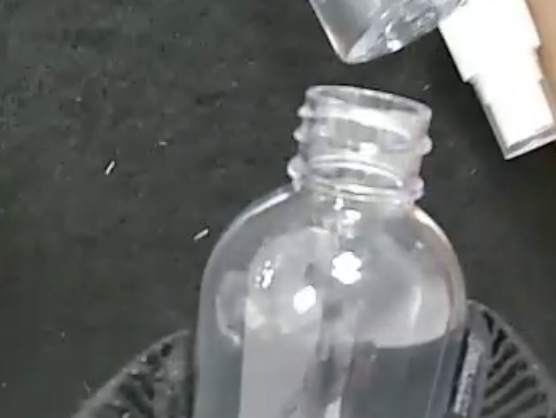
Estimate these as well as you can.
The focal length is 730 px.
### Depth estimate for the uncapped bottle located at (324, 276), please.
111 millimetres

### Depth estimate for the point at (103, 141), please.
191 millimetres

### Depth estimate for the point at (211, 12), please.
199 millimetres

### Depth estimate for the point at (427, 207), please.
194 millimetres

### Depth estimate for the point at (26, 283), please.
184 millimetres

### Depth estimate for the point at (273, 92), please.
197 millimetres

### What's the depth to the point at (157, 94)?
194 millimetres

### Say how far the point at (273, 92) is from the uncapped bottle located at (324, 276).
95 millimetres

